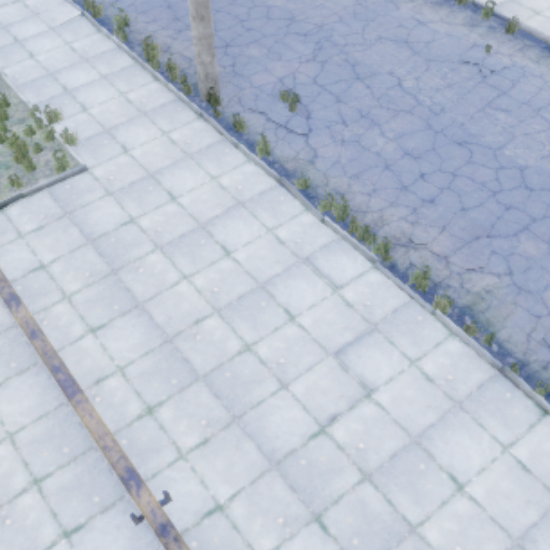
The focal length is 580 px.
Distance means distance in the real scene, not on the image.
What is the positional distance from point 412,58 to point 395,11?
7.83 ft

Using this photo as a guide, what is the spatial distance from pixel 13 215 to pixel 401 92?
9.47 m

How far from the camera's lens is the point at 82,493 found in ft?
27.2

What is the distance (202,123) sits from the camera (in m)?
14.2

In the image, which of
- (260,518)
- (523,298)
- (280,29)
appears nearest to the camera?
(260,518)

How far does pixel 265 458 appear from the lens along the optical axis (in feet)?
28.2

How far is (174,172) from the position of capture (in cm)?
1304

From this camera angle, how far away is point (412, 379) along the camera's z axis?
9.51m

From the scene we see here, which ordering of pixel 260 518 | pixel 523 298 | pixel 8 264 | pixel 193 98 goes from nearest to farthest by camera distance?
1. pixel 260 518
2. pixel 523 298
3. pixel 8 264
4. pixel 193 98

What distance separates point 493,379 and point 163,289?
6.08m

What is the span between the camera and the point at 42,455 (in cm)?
870

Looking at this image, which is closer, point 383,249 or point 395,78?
point 383,249

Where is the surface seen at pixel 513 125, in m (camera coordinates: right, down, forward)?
(5.51, -3.36, 13.94)

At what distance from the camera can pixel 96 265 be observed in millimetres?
11272

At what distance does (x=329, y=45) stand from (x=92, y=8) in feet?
22.0

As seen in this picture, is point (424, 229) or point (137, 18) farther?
point (137, 18)

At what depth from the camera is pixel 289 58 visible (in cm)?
1591

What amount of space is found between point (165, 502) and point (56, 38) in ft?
52.5

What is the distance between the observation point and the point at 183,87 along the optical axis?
14.9 meters

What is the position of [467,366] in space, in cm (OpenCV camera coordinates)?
(326, 161, 965)

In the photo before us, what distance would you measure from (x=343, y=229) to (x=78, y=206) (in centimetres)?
555

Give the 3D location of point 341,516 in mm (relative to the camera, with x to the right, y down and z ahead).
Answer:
(967, 3540, 8012)

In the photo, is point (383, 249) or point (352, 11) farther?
point (352, 11)
